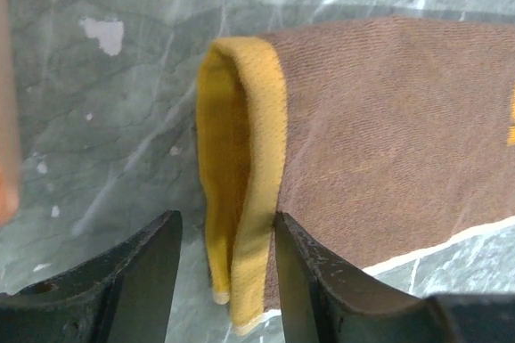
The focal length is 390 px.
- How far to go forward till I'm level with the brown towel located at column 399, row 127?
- About 5.6 cm, forward only.
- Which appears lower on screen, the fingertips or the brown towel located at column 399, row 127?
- The fingertips are lower in the image.
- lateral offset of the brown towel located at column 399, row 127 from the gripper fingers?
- Estimate: 8.3 cm to the right.
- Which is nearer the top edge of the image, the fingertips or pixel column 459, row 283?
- The fingertips are nearer the top of the image than pixel column 459, row 283.
